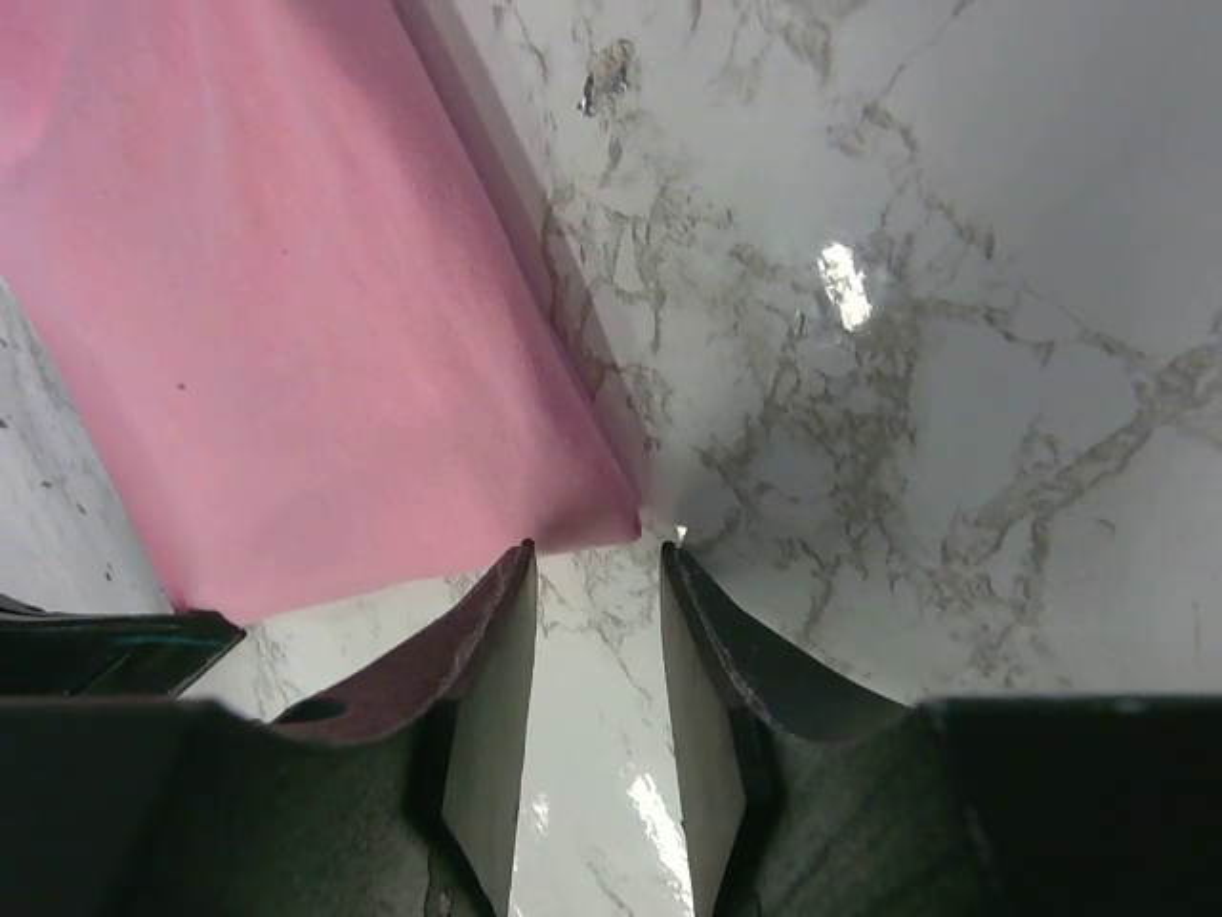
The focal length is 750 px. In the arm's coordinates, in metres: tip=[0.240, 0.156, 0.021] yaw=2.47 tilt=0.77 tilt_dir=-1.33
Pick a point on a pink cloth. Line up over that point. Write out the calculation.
Pink cloth: at (256, 258)
Going straight down, the gripper lands at: (627, 544)
Offset right in the image: about -0.115 m
Offset up in the image: about 0.049 m
Image right, in the arm's axes = (cos(yaw), sin(yaw)) = (cos(2.47), sin(2.47)) = (-0.783, 0.622)
Image up, in the arm's axes = (-sin(yaw), cos(yaw)) = (-0.622, -0.783)
Move = offset right * image right + offset up * image up = -0.115 * (-0.783, 0.622) + 0.049 * (-0.622, -0.783) = (0.060, -0.110) m
Goal = tip + move = (0.240, 0.156) + (0.060, -0.110) = (0.300, 0.046) m
Distance to move = sqrt(0.060^2 + (-0.110)^2) = 0.125 m
Lined up already (within 0.02 m)? 0.125 >= 0.02, so no
